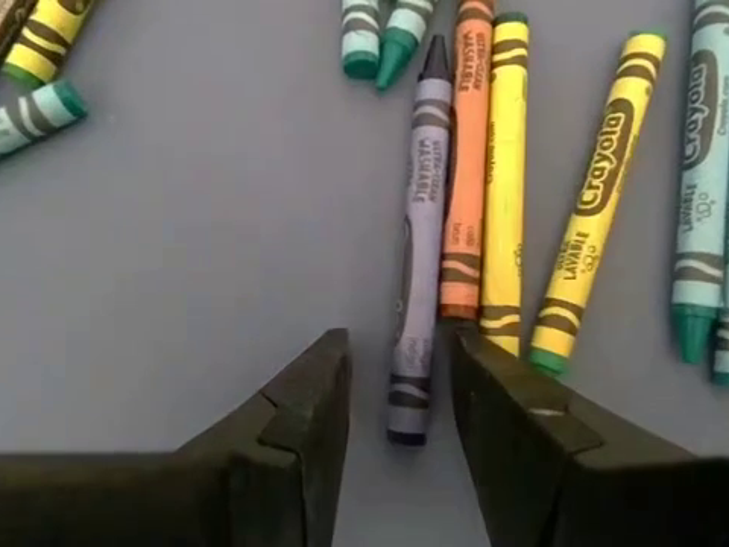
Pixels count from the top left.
(1) For the log: distance between the surface at (x=448, y=417) and the surface at (x=468, y=266)? (in centimetres) Number only.
Solution: 3.3
(2) For the log: distance between the surface at (x=365, y=433) and the surface at (x=717, y=281)? (in centimetres) Number only.
Solution: 8.4
(3) For the log: distance between the surface at (x=649, y=213) and the surface at (x=310, y=237)? (in centimetres) Number only.
Solution: 7.9
(4) The surface at (x=240, y=407) — depth? (in centimetres) Number only.
Solution: 6.9
